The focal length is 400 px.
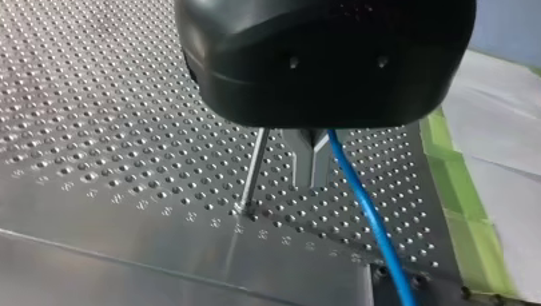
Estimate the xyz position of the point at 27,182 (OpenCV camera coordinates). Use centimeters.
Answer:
(-18.9, 2.3, 32.0)

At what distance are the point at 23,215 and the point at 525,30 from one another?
3.523 feet

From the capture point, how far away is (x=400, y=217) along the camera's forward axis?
384 millimetres

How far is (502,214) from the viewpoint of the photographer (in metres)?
0.424

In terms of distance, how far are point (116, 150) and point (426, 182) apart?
31.8 cm

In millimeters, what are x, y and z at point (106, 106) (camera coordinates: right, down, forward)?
(-166, -47, 417)

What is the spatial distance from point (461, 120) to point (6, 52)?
1.902 ft

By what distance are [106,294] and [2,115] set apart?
0.214 meters

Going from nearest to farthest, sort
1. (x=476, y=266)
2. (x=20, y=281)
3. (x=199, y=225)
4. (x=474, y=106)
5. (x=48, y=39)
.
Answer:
(x=20, y=281), (x=199, y=225), (x=476, y=266), (x=48, y=39), (x=474, y=106)

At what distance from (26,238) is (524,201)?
1.595 feet

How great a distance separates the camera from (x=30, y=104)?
393 millimetres

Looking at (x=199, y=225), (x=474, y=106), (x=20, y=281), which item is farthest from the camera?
(x=474, y=106)

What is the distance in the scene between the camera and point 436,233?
14.89 inches

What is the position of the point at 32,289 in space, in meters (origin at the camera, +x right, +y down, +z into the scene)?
(-0.149, 0.085, 0.256)

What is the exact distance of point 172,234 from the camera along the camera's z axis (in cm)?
31.2

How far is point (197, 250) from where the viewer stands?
1.002 ft

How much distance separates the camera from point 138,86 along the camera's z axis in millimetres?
458

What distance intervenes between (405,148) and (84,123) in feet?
1.146

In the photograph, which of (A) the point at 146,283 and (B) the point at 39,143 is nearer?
(A) the point at 146,283

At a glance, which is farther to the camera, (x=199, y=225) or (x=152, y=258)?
(x=199, y=225)

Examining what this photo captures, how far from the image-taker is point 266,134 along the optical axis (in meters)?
0.299

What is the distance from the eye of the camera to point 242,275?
29.6cm

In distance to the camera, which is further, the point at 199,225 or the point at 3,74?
the point at 3,74
